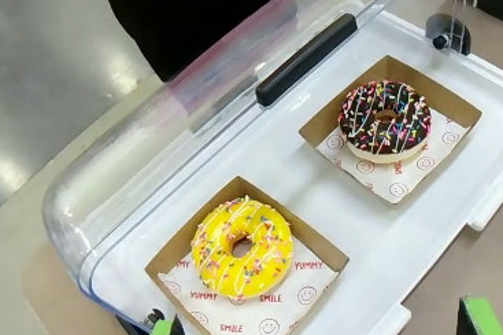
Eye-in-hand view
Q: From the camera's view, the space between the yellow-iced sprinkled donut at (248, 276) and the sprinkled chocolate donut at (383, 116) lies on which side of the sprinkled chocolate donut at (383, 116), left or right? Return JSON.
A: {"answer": "left"}
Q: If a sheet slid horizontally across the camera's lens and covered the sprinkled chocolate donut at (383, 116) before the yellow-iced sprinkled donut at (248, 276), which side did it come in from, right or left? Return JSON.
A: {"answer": "right"}
